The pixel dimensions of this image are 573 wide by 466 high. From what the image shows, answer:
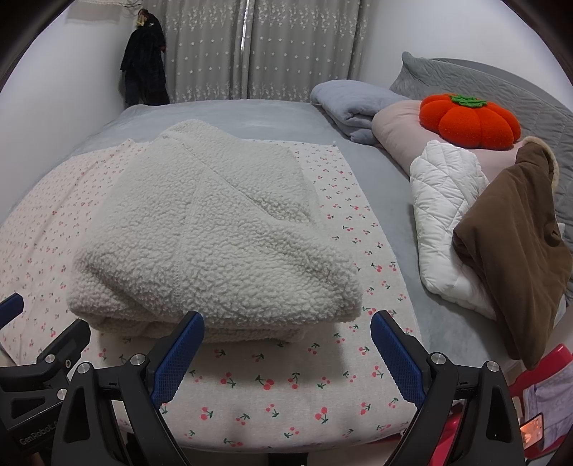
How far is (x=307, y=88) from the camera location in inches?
75.22

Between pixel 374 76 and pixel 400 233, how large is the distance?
2.21 meters

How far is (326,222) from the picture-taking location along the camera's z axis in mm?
358

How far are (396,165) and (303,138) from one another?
0.33 metres

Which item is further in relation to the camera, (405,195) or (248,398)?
(405,195)

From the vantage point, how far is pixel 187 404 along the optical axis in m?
0.15

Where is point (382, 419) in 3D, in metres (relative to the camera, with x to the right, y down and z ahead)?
(0.091, 0.162, 0.155)

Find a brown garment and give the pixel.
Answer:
(515, 243)

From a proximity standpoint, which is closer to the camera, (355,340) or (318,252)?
(318,252)

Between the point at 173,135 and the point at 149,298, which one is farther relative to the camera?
the point at 173,135

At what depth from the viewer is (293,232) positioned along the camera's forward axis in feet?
0.56

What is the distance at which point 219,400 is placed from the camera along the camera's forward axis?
15.8 cm

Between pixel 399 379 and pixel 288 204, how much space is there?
0.555ft

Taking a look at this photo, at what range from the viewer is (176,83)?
1.60 m

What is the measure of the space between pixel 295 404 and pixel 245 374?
54mm

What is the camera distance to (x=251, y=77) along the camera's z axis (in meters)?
1.73

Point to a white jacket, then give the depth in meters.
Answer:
[444, 215], 0.279 meters

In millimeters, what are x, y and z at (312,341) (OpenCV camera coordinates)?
(25, 90, 211)

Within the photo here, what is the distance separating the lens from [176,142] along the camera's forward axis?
0.777 ft
